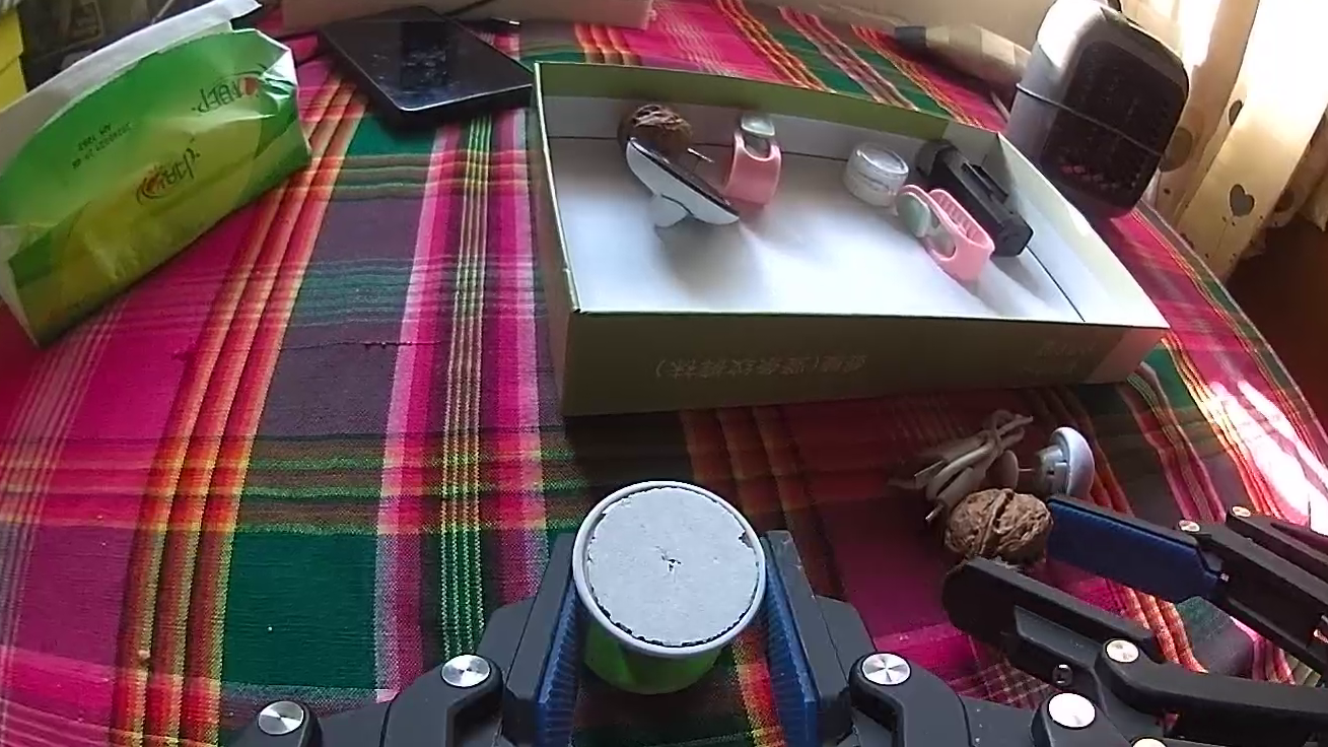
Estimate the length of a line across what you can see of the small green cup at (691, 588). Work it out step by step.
True size ≈ 3.2 cm
Endpoints: (574, 588), (766, 588)
Size in the image = 766 - 574 = 192 px
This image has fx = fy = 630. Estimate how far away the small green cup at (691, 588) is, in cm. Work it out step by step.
Distance from the camera = focal length · true size / size in the image = 630 · 3.2 / 192 = 10.5 cm
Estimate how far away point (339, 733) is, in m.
0.066
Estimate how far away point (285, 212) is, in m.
0.187
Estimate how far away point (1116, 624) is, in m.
0.097
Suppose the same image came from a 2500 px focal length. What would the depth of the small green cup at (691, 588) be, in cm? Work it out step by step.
Distance from the camera = focal length · true size / size in the image = 2500 · 3.2 / 192 = 41.7 cm
